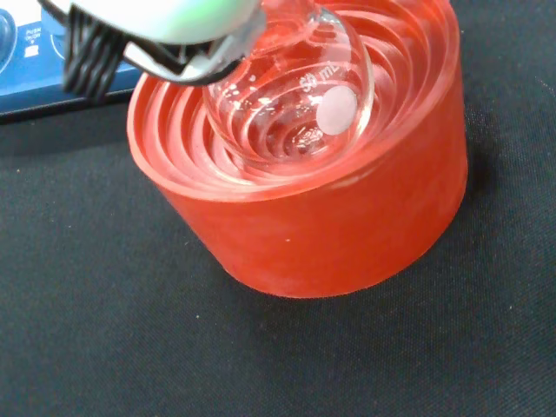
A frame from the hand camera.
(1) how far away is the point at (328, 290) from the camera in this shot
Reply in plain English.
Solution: I'd estimate 15.2 centimetres.
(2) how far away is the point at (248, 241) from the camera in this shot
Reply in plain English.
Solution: I'd estimate 13.6 centimetres.
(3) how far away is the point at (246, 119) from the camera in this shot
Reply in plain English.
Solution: I'd estimate 14.2 centimetres.
